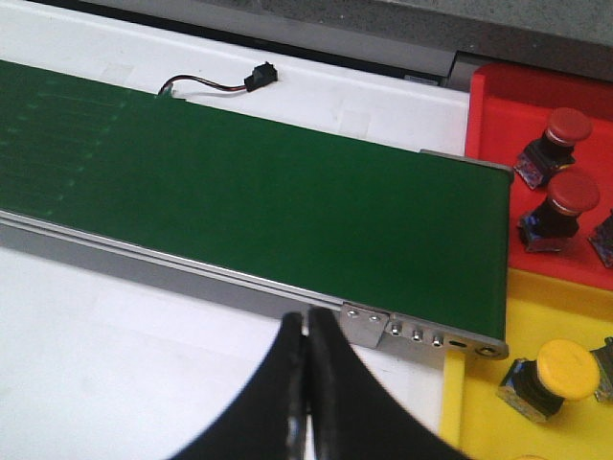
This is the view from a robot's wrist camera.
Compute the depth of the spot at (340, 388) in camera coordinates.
3.1 inches.
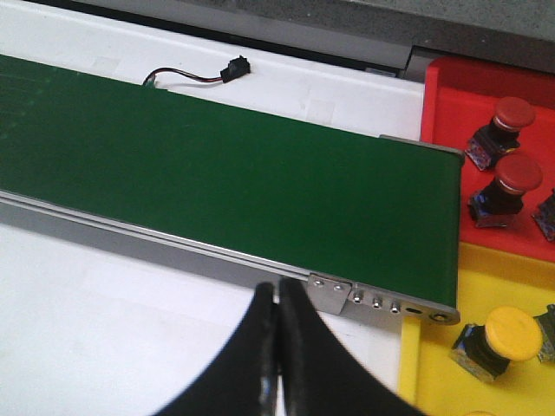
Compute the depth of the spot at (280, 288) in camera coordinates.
4.4 inches.
